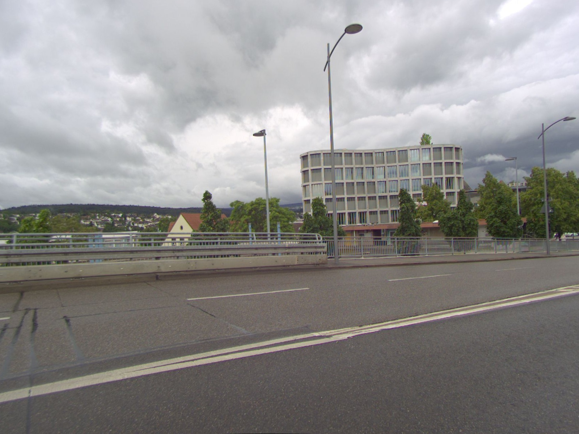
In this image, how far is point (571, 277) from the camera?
34.7 feet

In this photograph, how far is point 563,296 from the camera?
757 centimetres

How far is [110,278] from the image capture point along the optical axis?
9244 mm

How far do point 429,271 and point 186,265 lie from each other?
7.73 meters

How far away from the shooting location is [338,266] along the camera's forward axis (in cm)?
1346

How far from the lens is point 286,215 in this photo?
64563 millimetres

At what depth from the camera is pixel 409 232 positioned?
68.6 ft

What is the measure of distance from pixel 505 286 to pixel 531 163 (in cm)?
5845

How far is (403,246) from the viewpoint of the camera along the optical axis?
21.1 m

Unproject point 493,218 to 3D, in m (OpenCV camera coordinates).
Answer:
(14.94, 0.14, 27.05)

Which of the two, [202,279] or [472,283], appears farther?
[202,279]

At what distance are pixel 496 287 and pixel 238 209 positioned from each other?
57.6m

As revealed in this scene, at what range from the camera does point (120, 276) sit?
30.9 ft

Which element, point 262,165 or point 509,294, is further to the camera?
point 262,165

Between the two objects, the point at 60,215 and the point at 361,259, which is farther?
the point at 60,215

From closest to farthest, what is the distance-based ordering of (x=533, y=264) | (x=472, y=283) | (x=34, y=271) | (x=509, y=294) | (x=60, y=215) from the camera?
(x=509, y=294), (x=34, y=271), (x=472, y=283), (x=533, y=264), (x=60, y=215)

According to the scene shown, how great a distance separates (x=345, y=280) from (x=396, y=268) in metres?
3.80

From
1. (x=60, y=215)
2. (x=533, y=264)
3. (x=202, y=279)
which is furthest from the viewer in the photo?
(x=60, y=215)

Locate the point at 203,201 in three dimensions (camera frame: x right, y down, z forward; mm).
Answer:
(-3508, -597, 14376)

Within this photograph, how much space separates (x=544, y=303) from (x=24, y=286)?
11098 millimetres

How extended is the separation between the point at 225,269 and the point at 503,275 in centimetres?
829

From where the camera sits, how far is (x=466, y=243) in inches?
954

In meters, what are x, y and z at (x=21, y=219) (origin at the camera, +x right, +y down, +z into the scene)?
(-8.53, 0.08, 10.90)
